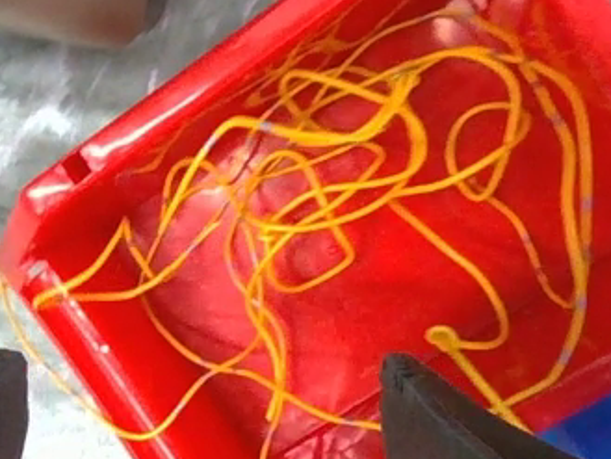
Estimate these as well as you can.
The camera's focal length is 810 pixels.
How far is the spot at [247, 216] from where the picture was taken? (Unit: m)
0.269 metres

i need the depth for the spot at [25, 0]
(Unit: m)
0.177 metres

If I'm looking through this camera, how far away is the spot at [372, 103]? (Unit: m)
0.258 metres

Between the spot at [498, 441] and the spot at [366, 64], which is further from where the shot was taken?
the spot at [366, 64]

